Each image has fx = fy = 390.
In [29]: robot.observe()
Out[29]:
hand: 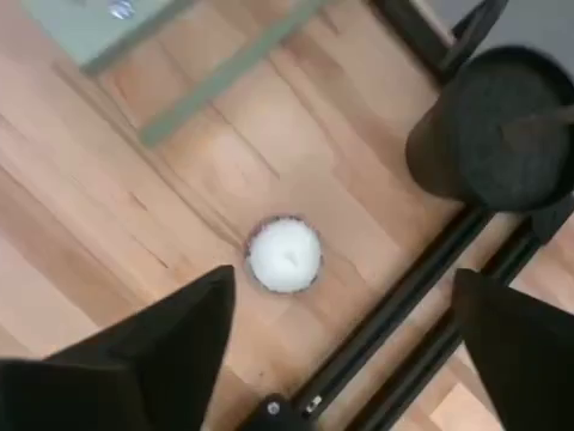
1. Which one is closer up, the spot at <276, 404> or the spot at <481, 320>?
the spot at <481, 320>
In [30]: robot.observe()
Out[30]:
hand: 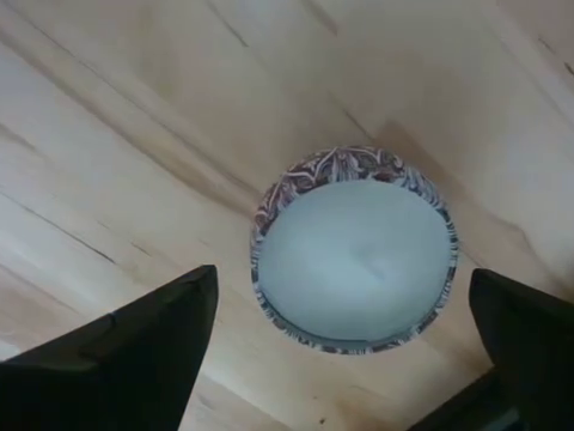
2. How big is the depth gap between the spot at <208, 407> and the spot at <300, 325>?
0.060 m
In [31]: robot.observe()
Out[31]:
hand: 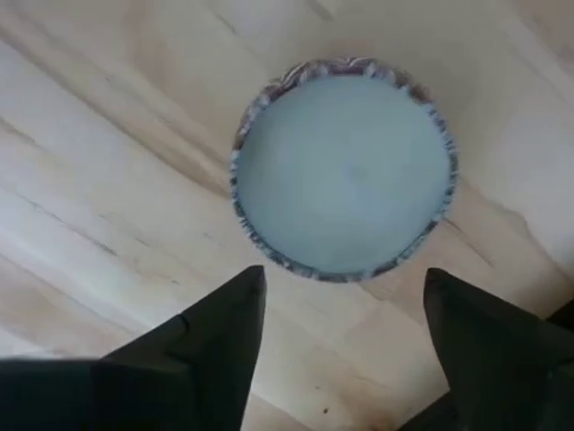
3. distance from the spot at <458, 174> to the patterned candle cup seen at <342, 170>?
0.049 m
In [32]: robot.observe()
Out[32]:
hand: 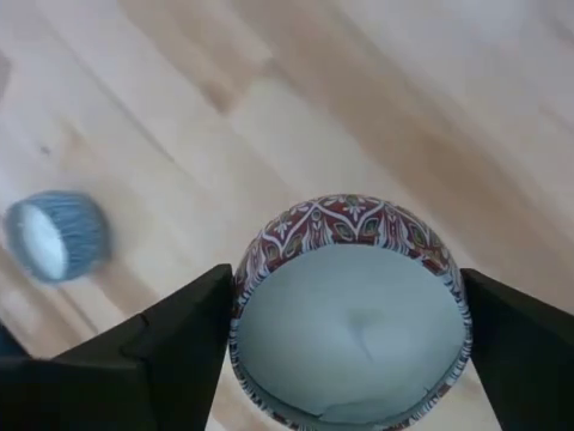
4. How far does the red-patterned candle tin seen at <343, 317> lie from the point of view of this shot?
0.095 m
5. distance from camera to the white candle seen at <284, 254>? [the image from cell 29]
0.299 m
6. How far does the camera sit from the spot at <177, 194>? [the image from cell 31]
0.142 m
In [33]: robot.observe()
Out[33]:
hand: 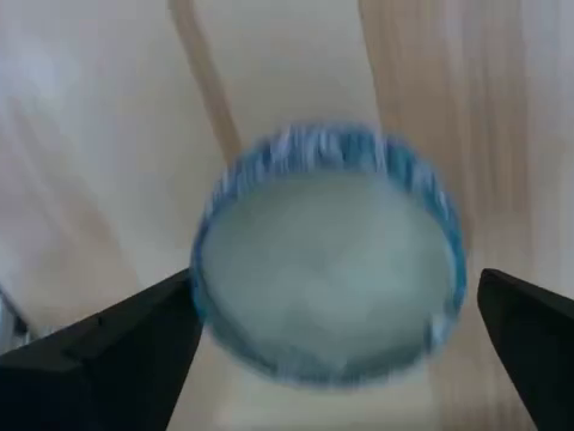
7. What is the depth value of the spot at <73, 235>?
0.123 m
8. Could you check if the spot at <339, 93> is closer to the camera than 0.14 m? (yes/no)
yes
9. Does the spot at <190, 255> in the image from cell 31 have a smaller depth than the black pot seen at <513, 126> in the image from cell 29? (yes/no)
yes
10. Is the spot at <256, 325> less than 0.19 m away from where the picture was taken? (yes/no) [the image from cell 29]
no
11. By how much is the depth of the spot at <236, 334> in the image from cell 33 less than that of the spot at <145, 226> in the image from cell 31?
0.043 m
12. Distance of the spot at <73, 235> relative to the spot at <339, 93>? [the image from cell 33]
0.091 m
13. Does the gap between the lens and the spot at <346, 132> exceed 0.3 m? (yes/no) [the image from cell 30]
no
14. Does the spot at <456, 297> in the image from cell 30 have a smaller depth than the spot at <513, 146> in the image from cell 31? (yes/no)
no
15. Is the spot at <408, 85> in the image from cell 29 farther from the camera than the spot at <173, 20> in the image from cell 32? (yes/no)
yes
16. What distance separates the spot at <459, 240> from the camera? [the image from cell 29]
0.338 m
